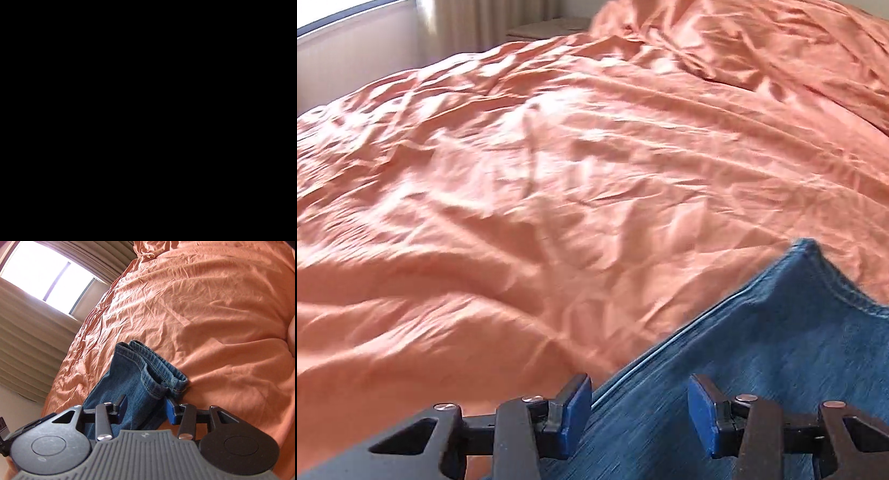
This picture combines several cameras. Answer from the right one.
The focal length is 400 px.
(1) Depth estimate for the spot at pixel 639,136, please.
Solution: around 46.6 cm
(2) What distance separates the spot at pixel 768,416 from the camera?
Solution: around 8.1 cm
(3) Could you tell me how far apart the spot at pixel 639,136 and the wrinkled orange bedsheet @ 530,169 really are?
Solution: around 14.1 cm
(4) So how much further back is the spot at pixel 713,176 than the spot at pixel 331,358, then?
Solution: around 17.7 cm
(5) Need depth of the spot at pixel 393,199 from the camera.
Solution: around 39.0 cm
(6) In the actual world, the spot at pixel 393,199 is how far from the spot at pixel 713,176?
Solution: around 33.7 cm
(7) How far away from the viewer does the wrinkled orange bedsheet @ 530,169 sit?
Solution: around 41.0 cm
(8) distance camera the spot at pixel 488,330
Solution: around 24.5 cm
